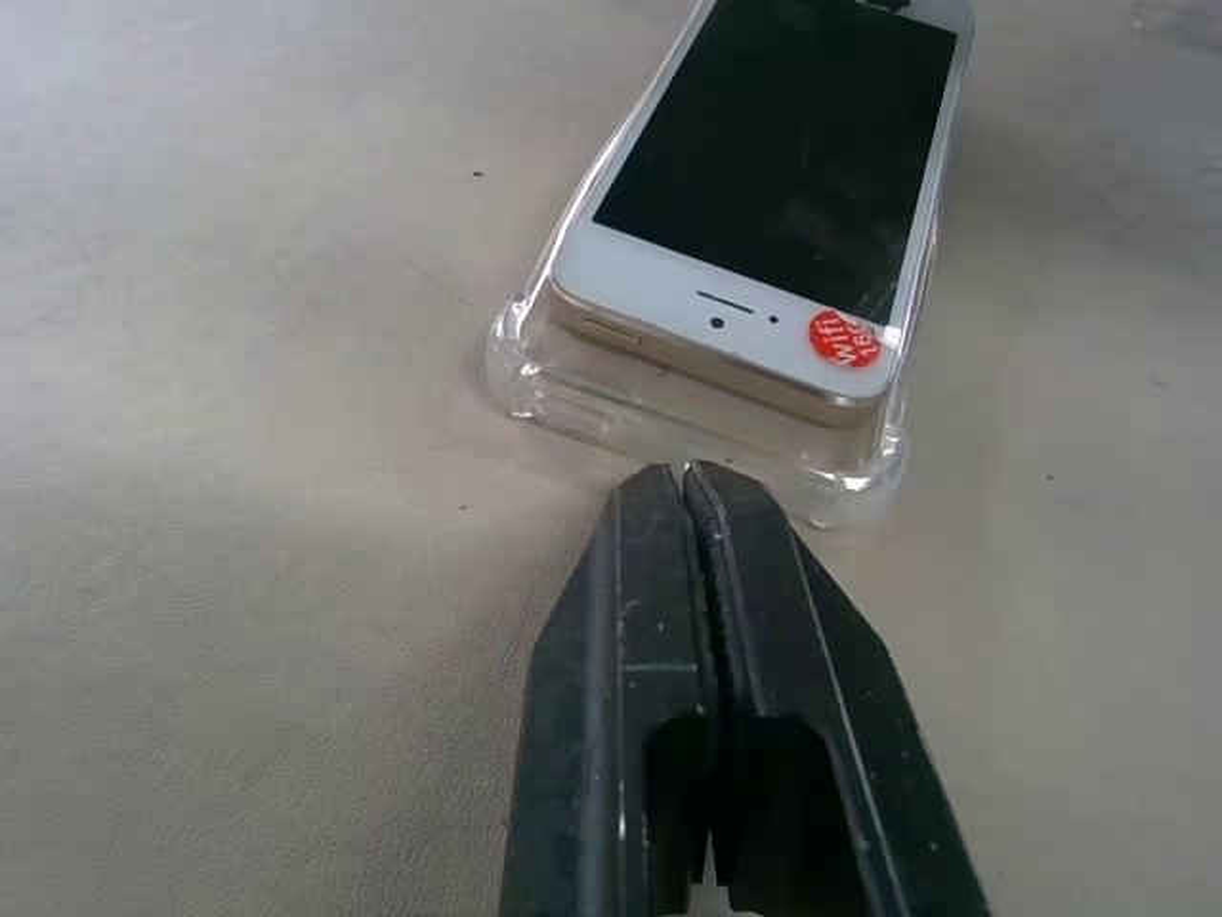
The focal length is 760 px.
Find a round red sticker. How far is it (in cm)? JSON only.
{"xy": [846, 342], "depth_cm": 11.2}
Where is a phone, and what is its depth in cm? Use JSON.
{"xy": [749, 239], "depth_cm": 12.1}
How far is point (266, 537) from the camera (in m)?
0.097
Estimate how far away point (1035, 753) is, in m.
0.093
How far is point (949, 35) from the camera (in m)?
0.158
